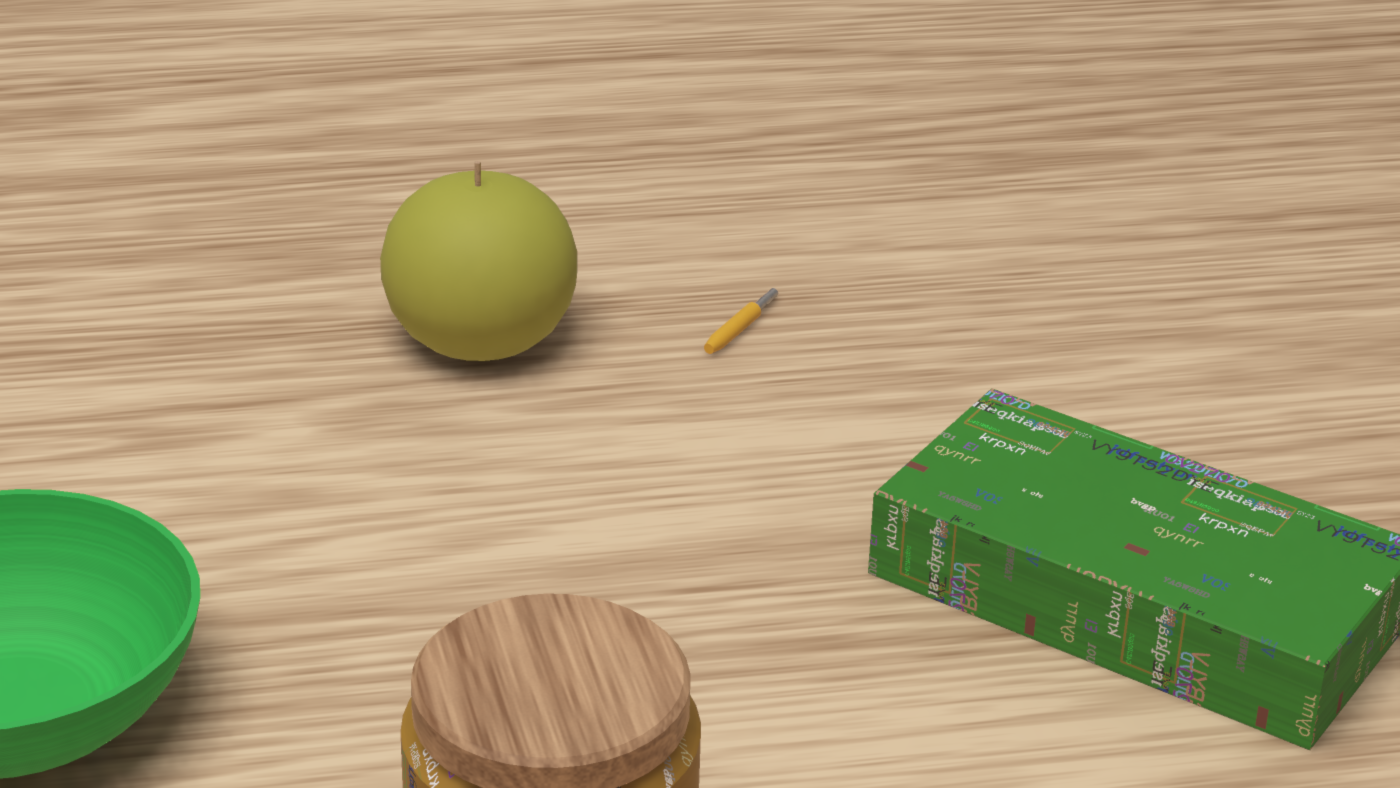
The actual distance between the plug located at (738, 323) and the box located at (1144, 564) is close to 25.1 cm.
The distance of the spot at pixel (128, 541) from the spot at pixel (916, 450) is about 31.0 cm.
From the look of it, the plug located at (738, 323) is 117.7 cm from the camera.
Measured from the camera, the closer of the spot at pixel (128, 541) and the spot at pixel (1174, 376) is the spot at pixel (128, 541).
The spot at pixel (901, 23) and the spot at pixel (1174, 376) are 34.6 cm apart.
From the lens, the box located at (1144, 564) is about 98.7 cm away.
Measured from the camera, the closer of the spot at pixel (901, 23) and the spot at pixel (1191, 488) is the spot at pixel (1191, 488).
